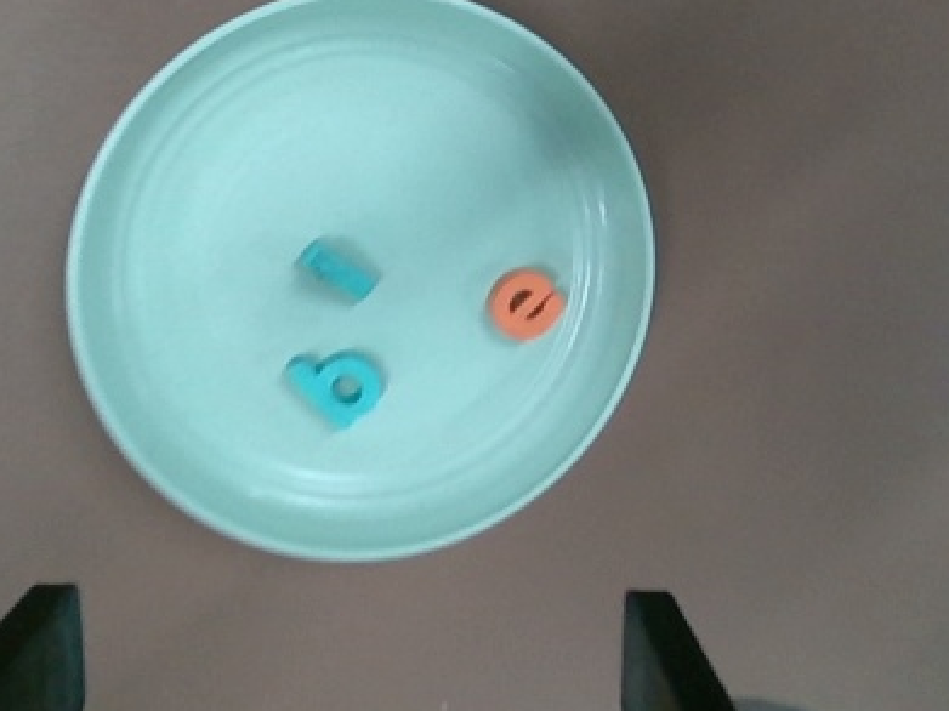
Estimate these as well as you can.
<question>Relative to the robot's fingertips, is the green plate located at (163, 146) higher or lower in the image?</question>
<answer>higher</answer>
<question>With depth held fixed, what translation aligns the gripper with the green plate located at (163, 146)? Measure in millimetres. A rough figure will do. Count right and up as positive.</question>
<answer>-72, +83</answer>
